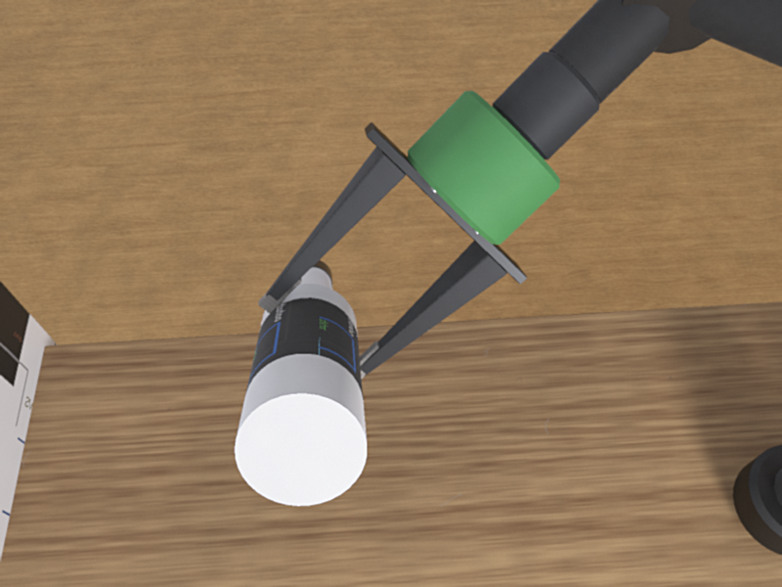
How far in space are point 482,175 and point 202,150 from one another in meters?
1.24

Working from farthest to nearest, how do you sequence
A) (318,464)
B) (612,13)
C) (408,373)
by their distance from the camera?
(408,373) → (612,13) → (318,464)

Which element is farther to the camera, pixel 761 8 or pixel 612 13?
pixel 612 13

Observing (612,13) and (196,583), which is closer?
(612,13)

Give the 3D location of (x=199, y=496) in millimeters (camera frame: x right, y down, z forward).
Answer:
(-134, 142, 509)

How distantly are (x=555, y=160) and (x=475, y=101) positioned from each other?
3.777 feet

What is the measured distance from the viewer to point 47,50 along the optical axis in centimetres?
166.6

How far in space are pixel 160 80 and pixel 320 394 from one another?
146.8 centimetres

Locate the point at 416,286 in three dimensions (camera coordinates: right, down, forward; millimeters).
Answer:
(47, -13, 1328)

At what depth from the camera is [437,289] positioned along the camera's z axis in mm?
432

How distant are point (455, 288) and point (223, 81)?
1.34 metres

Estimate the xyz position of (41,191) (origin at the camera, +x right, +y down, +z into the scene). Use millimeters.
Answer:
(-700, -205, 1452)

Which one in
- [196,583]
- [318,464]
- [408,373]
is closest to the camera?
[318,464]

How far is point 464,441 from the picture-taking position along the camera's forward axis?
1.730 feet

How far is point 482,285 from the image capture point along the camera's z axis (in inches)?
16.44

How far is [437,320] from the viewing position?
42.8cm

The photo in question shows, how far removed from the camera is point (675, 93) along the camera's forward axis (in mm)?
1574

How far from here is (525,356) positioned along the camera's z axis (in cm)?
56.2

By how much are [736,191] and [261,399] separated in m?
1.36

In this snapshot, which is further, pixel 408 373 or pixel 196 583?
pixel 408 373

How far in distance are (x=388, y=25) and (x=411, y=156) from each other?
4.641 feet

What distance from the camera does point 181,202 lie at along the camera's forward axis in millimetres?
1434

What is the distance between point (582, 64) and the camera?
0.37 m
